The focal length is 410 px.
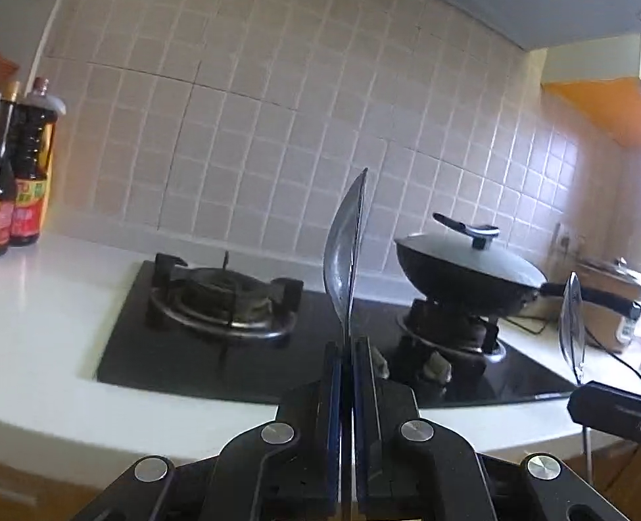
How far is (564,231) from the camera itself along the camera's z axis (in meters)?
1.116

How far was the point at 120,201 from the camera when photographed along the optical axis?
74.8cm

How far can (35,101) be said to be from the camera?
523 mm

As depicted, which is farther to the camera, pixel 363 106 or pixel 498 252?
pixel 363 106

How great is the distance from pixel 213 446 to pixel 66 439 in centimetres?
11.9

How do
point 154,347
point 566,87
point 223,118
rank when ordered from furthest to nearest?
point 566,87 → point 223,118 → point 154,347

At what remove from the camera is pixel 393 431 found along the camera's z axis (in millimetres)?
82

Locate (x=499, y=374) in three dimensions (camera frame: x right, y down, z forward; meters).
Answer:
(0.287, 0.187, 0.590)

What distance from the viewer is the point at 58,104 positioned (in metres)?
0.591

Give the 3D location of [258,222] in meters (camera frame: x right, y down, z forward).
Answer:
(-0.132, -0.080, 0.846)

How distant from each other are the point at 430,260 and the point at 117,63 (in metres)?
0.712

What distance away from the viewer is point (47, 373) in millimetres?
298

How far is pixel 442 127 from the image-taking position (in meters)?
0.914

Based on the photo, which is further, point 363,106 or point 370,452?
point 363,106

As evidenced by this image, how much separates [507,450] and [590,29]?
35.85 inches

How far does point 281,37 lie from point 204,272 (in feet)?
1.705

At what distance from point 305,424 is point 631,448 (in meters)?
0.803

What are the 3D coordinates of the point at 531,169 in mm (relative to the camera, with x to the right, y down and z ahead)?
(603, -262, 1026)

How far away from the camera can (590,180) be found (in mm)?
1115

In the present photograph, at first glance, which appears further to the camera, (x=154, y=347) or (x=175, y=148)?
(x=175, y=148)

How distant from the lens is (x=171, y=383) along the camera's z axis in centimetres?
35.5

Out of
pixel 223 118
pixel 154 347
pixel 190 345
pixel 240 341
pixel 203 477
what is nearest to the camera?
pixel 203 477

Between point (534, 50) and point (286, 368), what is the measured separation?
1.086m
